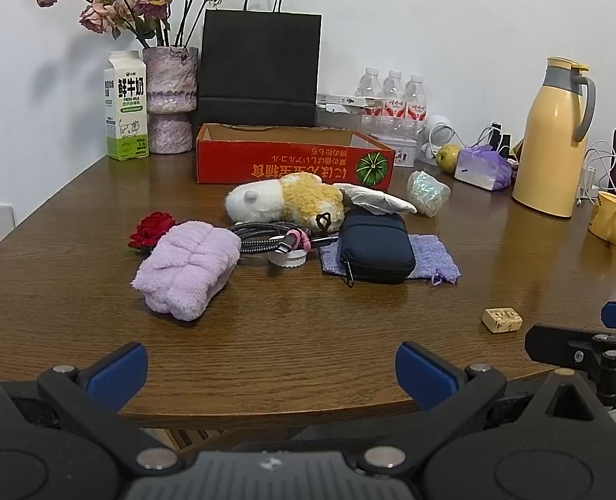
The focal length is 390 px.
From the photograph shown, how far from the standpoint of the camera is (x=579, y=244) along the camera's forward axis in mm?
530

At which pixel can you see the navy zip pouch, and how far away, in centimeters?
[375,244], 36.5 centimeters

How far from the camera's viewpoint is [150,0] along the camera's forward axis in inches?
22.21

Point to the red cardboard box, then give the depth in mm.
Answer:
(295, 159), 599 mm

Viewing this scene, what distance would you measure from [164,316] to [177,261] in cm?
4.6

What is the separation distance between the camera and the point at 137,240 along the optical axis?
34.8 centimetres

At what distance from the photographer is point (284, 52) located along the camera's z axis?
0.739 m

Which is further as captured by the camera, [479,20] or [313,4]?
[479,20]

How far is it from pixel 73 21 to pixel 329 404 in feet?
3.253

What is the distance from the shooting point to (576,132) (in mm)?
575

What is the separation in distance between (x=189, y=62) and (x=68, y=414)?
801mm

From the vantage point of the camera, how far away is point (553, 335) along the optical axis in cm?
16.0

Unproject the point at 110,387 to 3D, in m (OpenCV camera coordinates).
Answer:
(-0.058, 0.042, 0.100)

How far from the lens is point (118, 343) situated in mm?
240

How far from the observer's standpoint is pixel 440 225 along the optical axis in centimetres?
51.7

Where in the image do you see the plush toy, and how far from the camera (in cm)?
[289, 203], 42.8 cm

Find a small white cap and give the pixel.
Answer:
(286,259)

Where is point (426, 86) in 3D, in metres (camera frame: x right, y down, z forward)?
(0.319, -0.428, 0.927)

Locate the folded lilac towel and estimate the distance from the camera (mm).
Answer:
[187,269], 261 mm

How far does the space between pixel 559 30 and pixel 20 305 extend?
1.444 m

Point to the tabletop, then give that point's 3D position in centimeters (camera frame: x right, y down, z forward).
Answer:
(326, 334), at (1.4, 6.1, 27.8)

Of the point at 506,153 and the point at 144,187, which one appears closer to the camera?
the point at 144,187

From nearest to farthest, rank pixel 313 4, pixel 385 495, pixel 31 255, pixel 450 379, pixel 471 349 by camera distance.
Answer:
pixel 385 495 → pixel 450 379 → pixel 471 349 → pixel 31 255 → pixel 313 4
